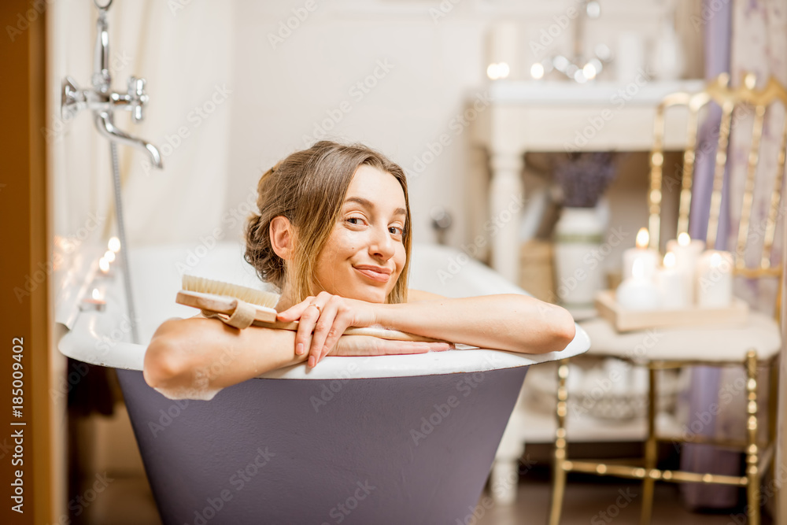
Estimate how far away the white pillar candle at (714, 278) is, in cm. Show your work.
Edge pixels: (713, 249), (713, 307)
Real size ≈ 13.3 cm
Apparent size = 307 - 249 = 58 px
Focal length ≈ 710 px
Distance = focal length * real size / apparent size = 710 * 13.3 / 58 = 162.8 cm
